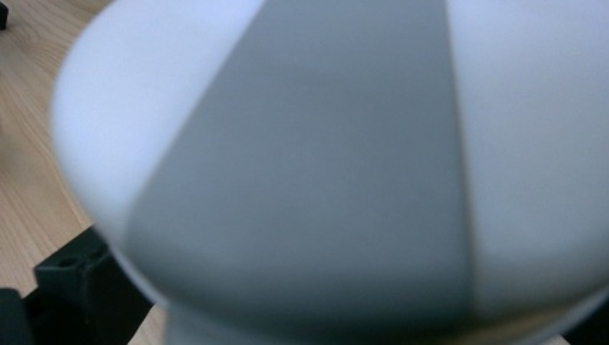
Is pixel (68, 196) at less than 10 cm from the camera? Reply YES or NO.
NO.
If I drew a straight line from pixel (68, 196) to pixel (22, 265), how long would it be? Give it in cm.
Estimated: 3.9 cm.
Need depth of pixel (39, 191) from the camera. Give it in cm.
That's 17.3 cm.
